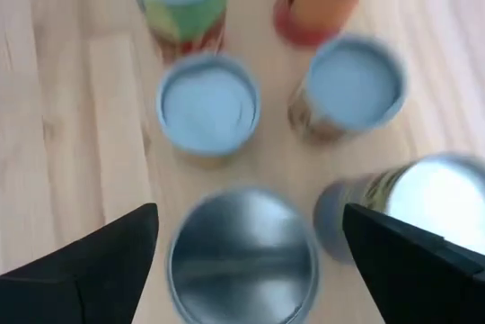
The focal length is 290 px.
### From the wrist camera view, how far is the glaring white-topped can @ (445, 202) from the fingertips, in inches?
3.6 in

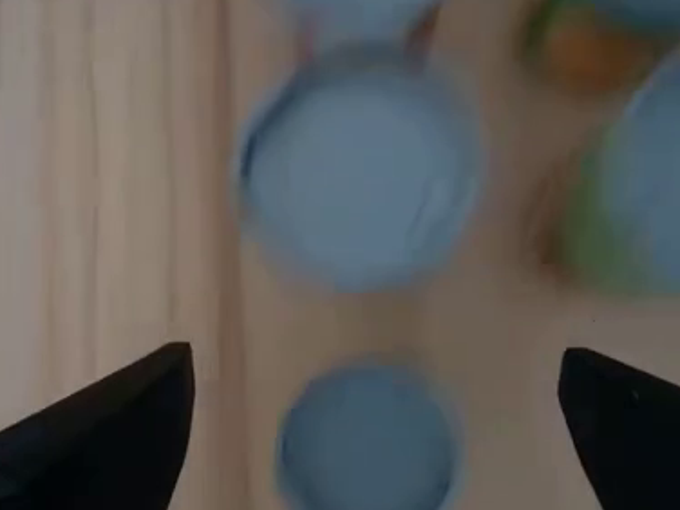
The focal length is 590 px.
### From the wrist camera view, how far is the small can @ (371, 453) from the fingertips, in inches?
3.7 in

